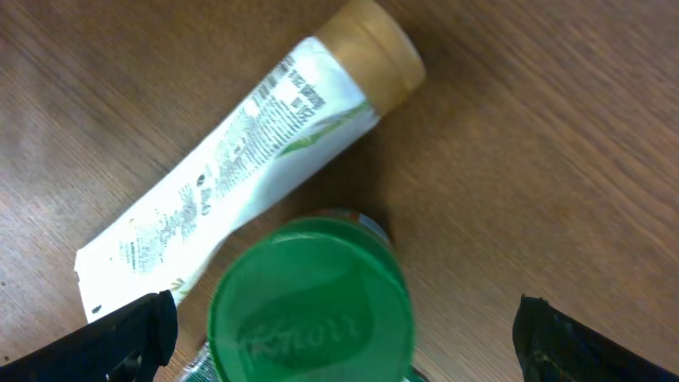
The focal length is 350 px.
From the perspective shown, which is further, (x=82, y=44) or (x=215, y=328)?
(x=82, y=44)

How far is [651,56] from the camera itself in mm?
169

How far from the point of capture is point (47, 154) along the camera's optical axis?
0.666 feet

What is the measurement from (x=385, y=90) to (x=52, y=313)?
23.6 cm

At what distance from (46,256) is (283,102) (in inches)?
7.21

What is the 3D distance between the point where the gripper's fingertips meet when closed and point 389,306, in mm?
18

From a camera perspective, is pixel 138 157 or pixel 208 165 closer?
pixel 208 165

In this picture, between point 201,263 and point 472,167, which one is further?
point 472,167

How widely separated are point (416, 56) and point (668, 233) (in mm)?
159

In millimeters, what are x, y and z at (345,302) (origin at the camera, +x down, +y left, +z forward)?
(34, -3, 103)

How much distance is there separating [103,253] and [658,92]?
0.967ft

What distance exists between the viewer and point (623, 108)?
17.2 centimetres

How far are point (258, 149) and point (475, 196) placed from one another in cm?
11.4

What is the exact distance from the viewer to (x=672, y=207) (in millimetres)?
172

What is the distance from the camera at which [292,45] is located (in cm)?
18.6

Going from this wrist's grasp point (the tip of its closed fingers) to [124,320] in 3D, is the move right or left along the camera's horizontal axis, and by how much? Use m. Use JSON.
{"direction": "left", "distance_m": 0.048}

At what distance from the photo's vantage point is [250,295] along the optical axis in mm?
106

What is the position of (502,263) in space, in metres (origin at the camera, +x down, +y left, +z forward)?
(0.039, -0.088, 0.181)

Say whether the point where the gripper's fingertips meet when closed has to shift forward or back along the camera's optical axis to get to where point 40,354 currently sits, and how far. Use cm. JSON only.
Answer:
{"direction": "back", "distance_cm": 3.3}

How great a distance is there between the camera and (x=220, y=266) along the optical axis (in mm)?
196

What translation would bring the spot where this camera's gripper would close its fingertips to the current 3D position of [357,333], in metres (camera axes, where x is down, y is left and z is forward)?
(0.009, -0.006, 0.009)

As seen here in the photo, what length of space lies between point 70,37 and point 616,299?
0.334 m

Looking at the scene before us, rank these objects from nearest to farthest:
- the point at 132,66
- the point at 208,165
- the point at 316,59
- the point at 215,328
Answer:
1. the point at 215,328
2. the point at 316,59
3. the point at 208,165
4. the point at 132,66

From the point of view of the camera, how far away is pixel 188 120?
0.193 m

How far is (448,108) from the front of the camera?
18.0 centimetres

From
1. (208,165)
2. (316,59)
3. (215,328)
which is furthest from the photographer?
(208,165)

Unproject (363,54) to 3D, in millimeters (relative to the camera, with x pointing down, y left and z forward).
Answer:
(-54, -11, 138)
